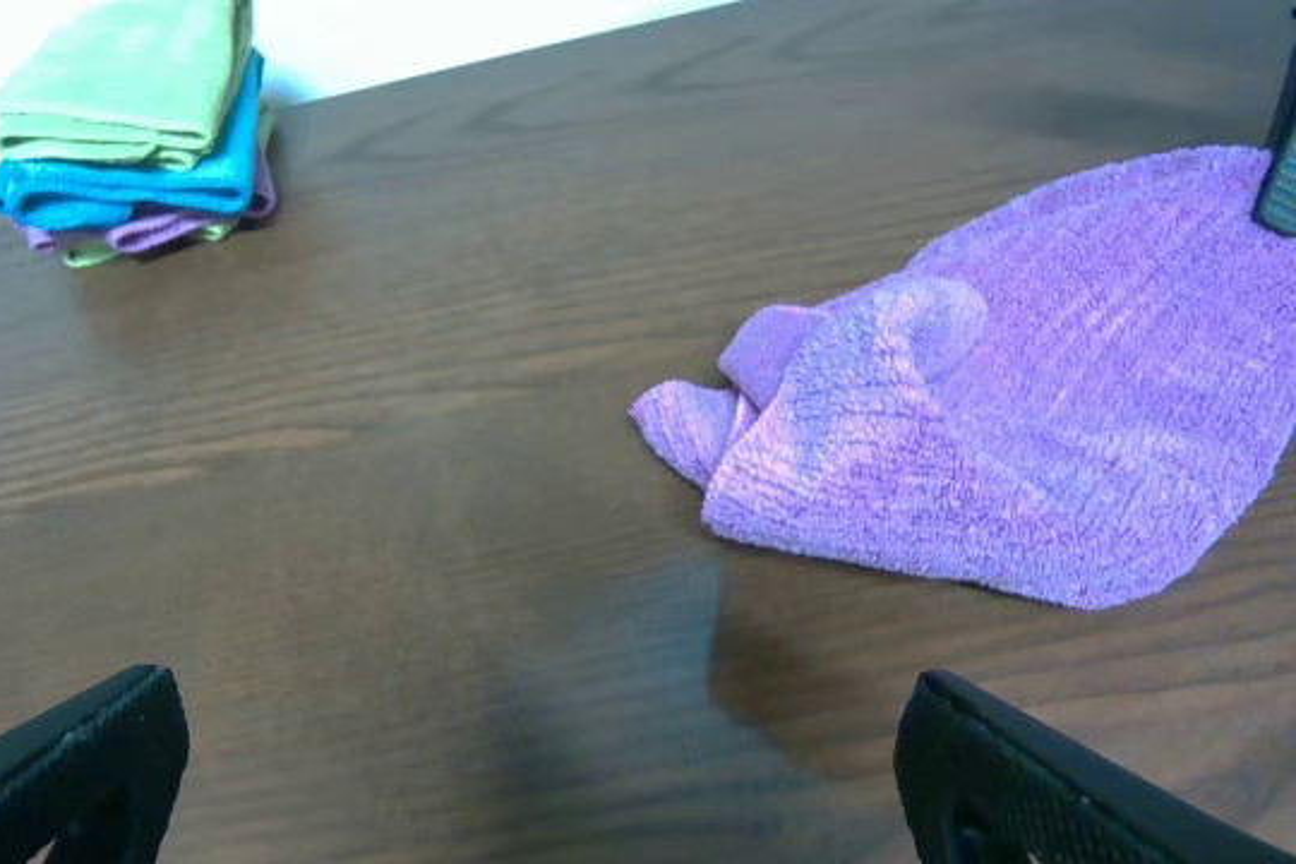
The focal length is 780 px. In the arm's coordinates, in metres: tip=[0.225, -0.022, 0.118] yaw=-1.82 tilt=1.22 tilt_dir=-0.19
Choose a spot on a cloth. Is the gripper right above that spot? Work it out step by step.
Cloth: pixel (121, 94)
Going straight down, the gripper lands: below the picture
Error right in the picture ≈ -0.215 m
Error up in the picture ≈ 0.343 m
Picture right, in the arm's axes = (cos(yaw), sin(yaw)) = (cos(-1.82), sin(-1.82)) = (-0.247, -0.969)
Picture up, in the arm's axes = (-sin(yaw), cos(yaw)) = (0.969, -0.247)
Move = error right × picture right + error up × picture up = -0.215 × (-0.247, -0.969) + 0.343 × (0.969, -0.247) = (0.385, 0.124) m
New position = tip + move = (0.225, -0.022) + (0.385, 0.124) = (0.610, 0.102) m
Length of the move = √(0.385² + 0.124²) = 0.404 m
Lined up (within 0.02 m)? 0.404 ≥ 0.02, so no
